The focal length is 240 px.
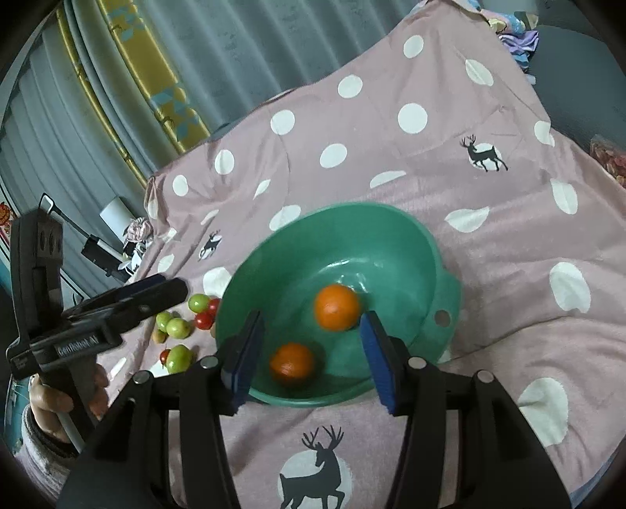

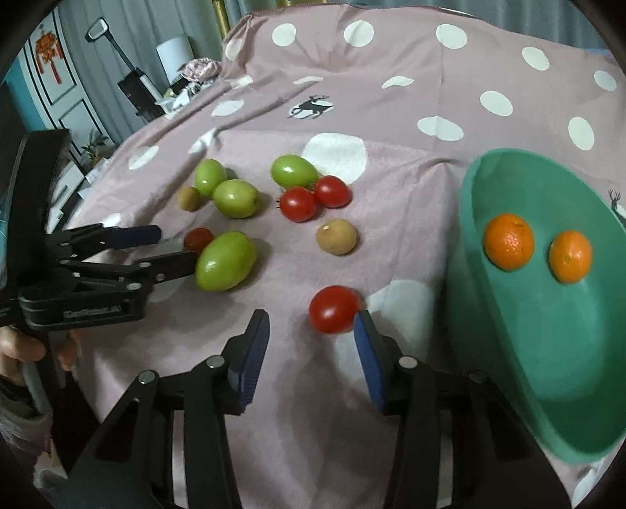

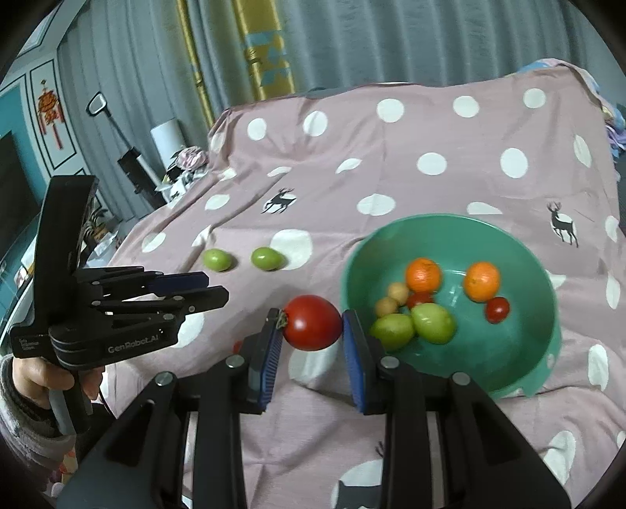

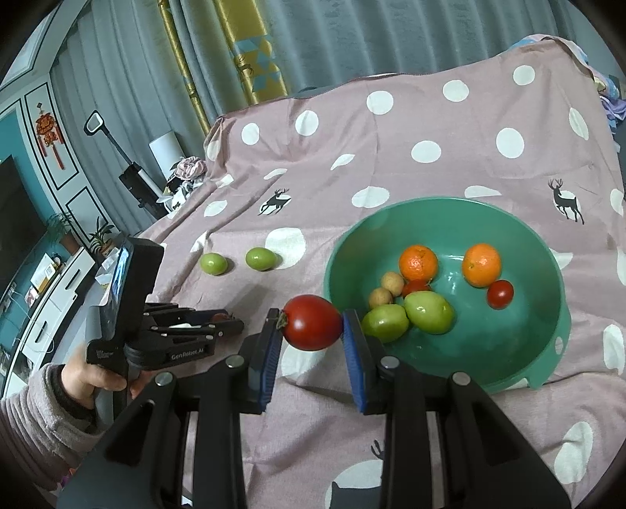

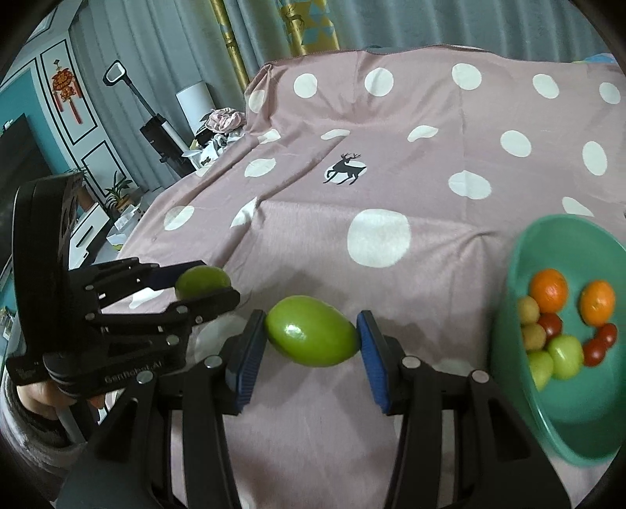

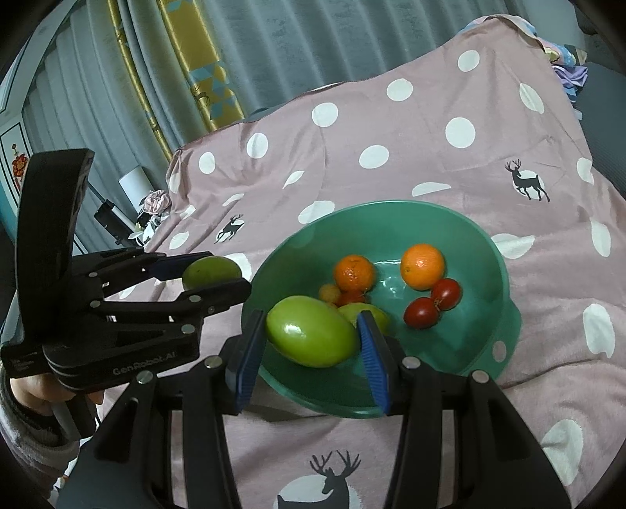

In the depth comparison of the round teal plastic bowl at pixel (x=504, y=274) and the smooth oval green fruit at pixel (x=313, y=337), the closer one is the smooth oval green fruit.
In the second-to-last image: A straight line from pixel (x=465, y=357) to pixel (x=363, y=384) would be 0.08m long.
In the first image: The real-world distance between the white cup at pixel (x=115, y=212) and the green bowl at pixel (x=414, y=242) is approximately 1.45m.
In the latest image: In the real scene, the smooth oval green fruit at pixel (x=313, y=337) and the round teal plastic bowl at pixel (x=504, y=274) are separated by 0.13m, point to point.
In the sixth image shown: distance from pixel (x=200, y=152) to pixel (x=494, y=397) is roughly 0.83m
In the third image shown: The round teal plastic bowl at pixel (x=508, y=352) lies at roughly 0.17m from the camera.
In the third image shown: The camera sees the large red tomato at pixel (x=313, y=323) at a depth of 0.10m.
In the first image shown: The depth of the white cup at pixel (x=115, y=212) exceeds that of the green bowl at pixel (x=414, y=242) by 0.77m.
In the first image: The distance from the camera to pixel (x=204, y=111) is 0.87m.
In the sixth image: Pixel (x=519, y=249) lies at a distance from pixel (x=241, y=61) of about 1.12m.
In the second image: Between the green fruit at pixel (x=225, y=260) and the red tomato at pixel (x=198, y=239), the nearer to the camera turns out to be the green fruit.
